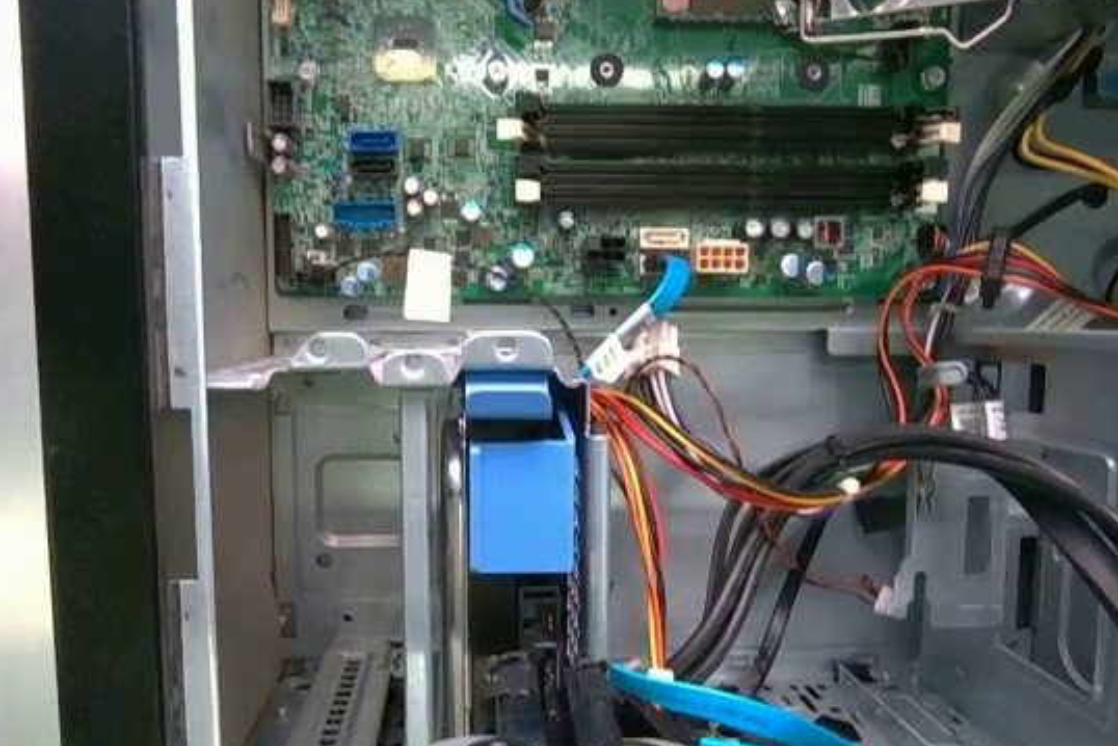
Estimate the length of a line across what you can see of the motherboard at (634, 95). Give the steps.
Physical size ≈ 24.7 cm
Opposite edges: (264, 95), (946, 95)
Size in the image = 946 - 264 = 682 px
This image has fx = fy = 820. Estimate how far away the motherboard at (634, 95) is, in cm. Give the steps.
Distance from the camera = focal length * physical size / size in the image = 820 * 24.7 / 682 = 29.7 cm
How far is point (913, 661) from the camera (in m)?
0.330
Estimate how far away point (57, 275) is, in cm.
14.0
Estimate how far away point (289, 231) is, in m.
0.291
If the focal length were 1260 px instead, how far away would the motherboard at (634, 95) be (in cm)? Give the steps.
Distance from the camera = focal length * physical size / size in the image = 1260 * 24.7 / 682 = 45.6 cm
